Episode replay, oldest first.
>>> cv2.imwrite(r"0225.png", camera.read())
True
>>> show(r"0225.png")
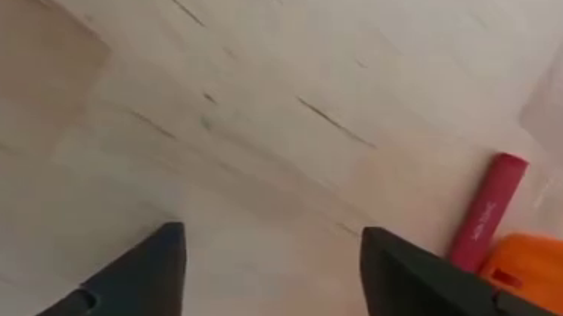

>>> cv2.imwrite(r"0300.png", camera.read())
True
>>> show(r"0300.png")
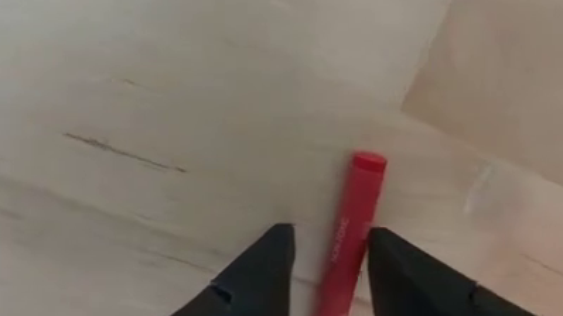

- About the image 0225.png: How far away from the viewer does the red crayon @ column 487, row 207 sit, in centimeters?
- 13.9 cm
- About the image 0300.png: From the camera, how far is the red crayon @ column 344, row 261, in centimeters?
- 10.4 cm
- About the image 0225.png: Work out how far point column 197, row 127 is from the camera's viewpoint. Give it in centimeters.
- 9.7 cm
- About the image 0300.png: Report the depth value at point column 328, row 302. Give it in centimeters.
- 10.7 cm
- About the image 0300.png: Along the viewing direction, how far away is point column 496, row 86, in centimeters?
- 9.9 cm
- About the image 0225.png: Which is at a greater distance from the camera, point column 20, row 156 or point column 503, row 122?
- Point column 503, row 122
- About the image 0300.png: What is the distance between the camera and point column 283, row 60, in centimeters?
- 9.4 cm
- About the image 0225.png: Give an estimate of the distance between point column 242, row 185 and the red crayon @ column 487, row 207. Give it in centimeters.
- 7.3 cm
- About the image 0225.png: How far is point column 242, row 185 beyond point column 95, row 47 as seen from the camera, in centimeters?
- 2.1 cm
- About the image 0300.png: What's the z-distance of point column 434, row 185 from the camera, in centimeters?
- 10.5 cm
